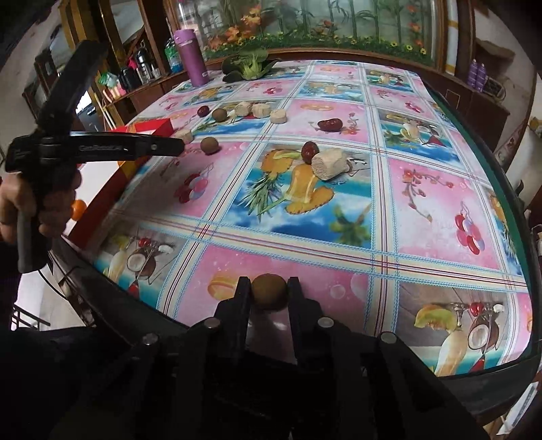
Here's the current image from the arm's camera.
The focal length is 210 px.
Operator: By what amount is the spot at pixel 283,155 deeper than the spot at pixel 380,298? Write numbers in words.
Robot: Ten centimetres.
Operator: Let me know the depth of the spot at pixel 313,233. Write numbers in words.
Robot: Fifteen centimetres.
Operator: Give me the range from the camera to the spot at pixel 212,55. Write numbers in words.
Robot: One hundred seven centimetres.
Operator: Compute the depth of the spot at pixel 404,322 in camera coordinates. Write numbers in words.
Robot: Ten centimetres.
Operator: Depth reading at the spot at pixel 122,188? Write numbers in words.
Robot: Twenty-four centimetres.
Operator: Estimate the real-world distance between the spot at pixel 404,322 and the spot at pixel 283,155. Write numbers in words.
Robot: Nineteen centimetres.
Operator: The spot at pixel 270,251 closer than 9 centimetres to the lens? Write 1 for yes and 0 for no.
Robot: 0
